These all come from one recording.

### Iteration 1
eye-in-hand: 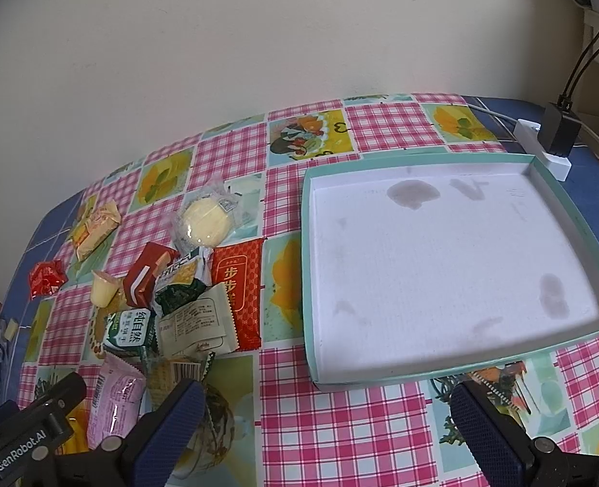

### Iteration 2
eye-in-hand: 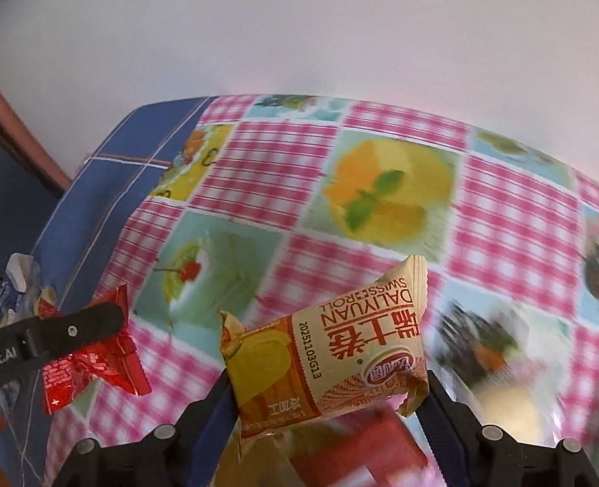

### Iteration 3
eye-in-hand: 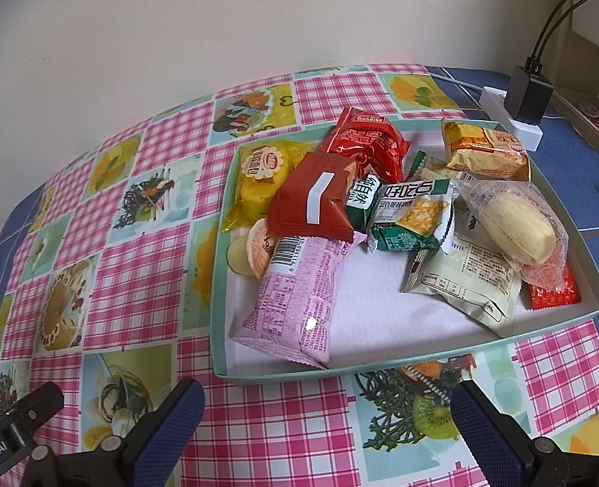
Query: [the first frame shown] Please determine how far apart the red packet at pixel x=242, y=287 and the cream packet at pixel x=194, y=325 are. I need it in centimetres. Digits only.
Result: 6
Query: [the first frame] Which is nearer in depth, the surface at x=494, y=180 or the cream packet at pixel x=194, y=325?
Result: cream packet at pixel x=194, y=325
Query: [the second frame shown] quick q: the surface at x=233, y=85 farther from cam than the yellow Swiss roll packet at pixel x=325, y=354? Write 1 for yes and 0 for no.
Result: 1
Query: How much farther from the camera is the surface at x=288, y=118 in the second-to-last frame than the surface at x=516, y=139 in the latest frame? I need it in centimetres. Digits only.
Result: 9
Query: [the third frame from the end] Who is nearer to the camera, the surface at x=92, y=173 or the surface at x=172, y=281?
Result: surface at x=172, y=281
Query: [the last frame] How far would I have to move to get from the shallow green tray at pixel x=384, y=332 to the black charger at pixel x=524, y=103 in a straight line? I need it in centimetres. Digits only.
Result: 31
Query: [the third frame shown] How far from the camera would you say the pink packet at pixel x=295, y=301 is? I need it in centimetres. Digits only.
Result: 17
